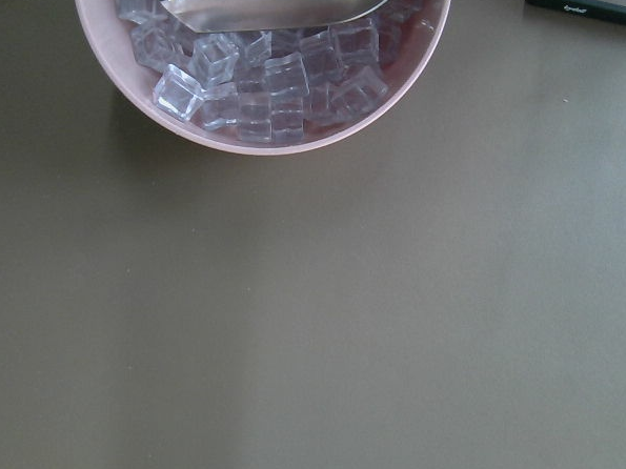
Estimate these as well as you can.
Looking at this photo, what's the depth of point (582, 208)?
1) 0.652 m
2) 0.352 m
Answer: 2
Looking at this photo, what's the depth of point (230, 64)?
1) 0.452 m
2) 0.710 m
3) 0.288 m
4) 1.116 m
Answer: 3
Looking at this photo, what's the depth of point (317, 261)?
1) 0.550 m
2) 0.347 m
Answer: 2
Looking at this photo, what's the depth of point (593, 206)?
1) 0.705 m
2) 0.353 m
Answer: 2
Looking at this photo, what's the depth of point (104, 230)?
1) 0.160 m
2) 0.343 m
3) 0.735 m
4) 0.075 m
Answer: 2
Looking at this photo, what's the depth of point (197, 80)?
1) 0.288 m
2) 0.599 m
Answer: 1
